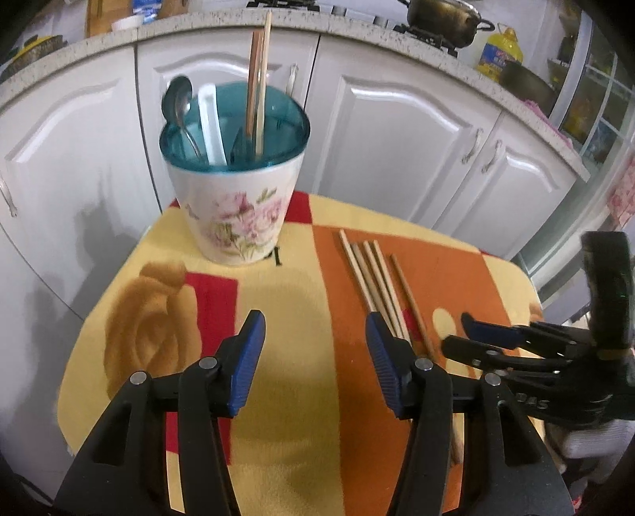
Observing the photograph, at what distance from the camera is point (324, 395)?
0.551 feet

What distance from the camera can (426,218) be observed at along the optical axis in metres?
0.661

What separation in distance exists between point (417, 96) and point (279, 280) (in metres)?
0.475

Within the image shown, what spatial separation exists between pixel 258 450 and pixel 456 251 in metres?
0.331

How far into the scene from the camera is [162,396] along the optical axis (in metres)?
0.062

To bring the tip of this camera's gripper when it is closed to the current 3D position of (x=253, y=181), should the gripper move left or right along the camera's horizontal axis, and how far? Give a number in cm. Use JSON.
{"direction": "left", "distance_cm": 3.9}

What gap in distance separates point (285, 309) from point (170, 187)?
667 millimetres

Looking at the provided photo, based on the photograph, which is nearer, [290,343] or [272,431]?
[272,431]

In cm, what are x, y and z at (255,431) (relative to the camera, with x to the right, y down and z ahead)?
(-4.2, 12.4, 14.1)

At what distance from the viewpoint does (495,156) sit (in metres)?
0.458

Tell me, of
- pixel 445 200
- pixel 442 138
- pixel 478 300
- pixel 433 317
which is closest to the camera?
pixel 433 317

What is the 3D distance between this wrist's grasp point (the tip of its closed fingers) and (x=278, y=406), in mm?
83

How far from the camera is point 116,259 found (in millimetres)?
522

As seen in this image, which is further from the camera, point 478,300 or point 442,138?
point 442,138

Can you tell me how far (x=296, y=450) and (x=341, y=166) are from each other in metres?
0.572

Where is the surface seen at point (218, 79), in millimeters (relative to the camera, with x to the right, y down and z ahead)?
(-209, -394, 400)

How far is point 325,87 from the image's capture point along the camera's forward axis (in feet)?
1.365

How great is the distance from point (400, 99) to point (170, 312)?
0.543 m

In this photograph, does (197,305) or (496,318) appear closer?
(197,305)

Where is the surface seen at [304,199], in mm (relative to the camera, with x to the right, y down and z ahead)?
(-12, -78, 309)

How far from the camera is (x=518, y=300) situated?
0.895ft

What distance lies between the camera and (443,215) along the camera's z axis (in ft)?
2.112

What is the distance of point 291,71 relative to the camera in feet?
1.256

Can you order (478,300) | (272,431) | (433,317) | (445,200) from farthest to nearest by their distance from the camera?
(445,200)
(478,300)
(433,317)
(272,431)

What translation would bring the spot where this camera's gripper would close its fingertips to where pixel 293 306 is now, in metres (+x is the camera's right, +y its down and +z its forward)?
(-0.018, 0.007, 0.082)

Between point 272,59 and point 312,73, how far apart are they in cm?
8.9

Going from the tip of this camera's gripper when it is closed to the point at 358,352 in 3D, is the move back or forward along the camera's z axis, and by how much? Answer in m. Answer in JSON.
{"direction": "forward", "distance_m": 0.065}
